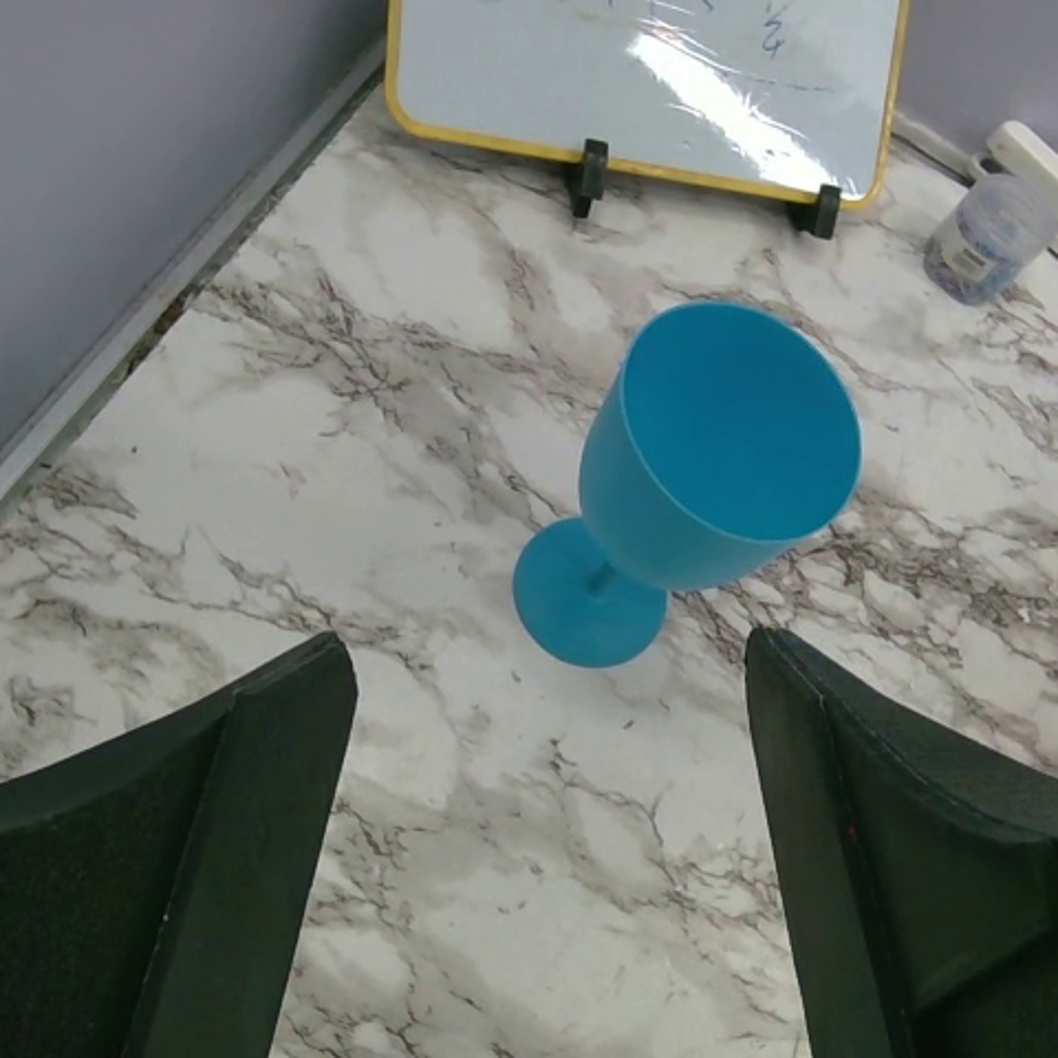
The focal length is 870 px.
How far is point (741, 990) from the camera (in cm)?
35.9
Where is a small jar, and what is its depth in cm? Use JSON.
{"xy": [1001, 225], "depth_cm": 51.5}
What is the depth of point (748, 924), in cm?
37.0
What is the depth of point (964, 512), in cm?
48.8
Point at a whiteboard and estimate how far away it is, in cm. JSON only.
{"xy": [761, 98], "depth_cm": 49.5}
